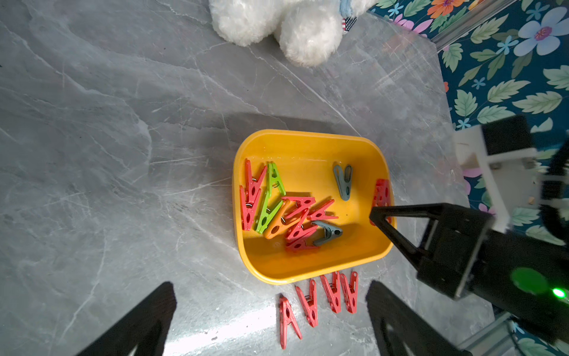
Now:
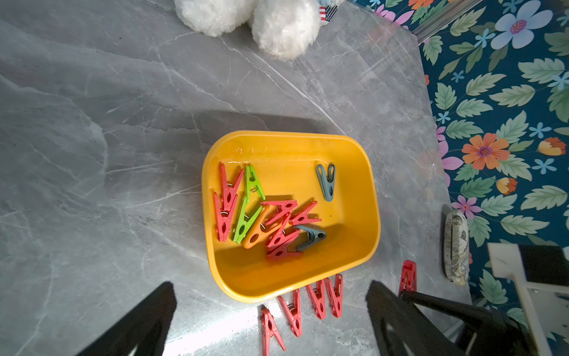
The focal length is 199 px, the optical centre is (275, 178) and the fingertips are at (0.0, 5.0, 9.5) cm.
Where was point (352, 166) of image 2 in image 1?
[369, 168]
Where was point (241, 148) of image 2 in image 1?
[265, 146]
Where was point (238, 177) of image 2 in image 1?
[262, 173]
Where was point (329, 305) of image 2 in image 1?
[344, 300]
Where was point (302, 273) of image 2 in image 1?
[318, 264]
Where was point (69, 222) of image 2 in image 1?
[119, 204]
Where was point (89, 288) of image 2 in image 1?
[133, 263]
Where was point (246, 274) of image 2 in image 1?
[267, 262]
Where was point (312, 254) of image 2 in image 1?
[328, 249]
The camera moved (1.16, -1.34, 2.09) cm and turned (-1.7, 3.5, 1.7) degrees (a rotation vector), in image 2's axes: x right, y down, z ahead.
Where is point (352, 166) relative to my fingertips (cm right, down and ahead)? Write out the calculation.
Match in image 1: (369, 168)
Lens distortion: small
Without the rotation = (369, 168) rotated by (1.7, -3.5, -1.7) degrees = (354, 160)
Disparity in y = 160 - 166 = -6 px, too small to triangulate
Estimated depth: about 30.5 cm
Right of the camera: about 11.9 cm
Down from the camera: about -1.7 cm
From the fingertips = (right, down, depth) - fingertips = (11.9, -1.7, 30.5) - (0.0, 5.0, 9.5) = (11.9, -6.7, 21.0) cm
Between the fingers? no
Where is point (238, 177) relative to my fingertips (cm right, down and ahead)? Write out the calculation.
Match in image 1: (262, 173)
Lens distortion: small
Without the rotation = (262, 173) rotated by (1.7, -3.5, -1.7) degrees = (249, 168)
Disparity in x = 249 - 238 = 11 px
Pixels from centre = 249 - 275 = -26 px
Depth = (focal length * move right - pixels from centre * move ahead) / disparity = (199 * 1.16 - (-26) * 2.09) / 11 = (230.84 - (-54.34)) / 11 = 285.18 / 11 = 25.9 cm
Right of the camera = (x - centre x) * depth / focal length = (238 - 275) * 25.9 / 199 = -4.8 cm
Down from the camera = (y - centre y) * depth / focal length = (177 - 178) * 25.9 / 199 = -0.1 cm
From the fingertips = (right, down, depth) - fingertips = (-4.8, -0.1, 25.9) - (0.0, 5.0, 9.5) = (-4.8, -5.1, 16.4) cm
Between the fingers? no
